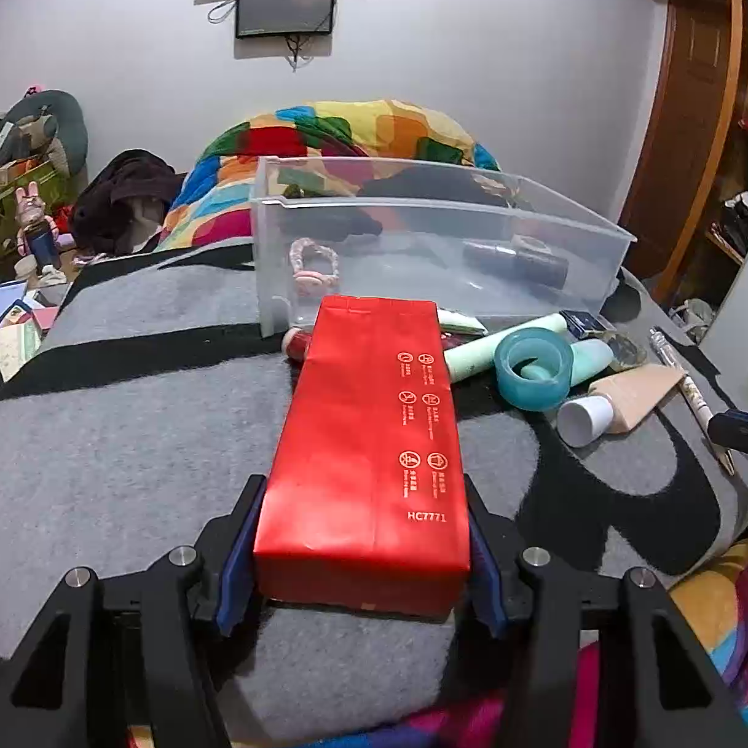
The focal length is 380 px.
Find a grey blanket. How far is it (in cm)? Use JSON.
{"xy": [116, 456], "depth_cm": 13.1}
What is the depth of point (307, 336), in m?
0.177
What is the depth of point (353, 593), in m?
0.089
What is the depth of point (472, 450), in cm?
14.8
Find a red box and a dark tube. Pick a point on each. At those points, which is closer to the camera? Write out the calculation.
Red box: pixel (372, 434), depth ≈ 11.1 cm
Dark tube: pixel (514, 260), depth ≈ 20.2 cm
Compare the depths: 11.1 < 20.2
Closer to the camera: red box
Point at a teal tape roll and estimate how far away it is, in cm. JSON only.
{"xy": [535, 369], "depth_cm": 17.3}
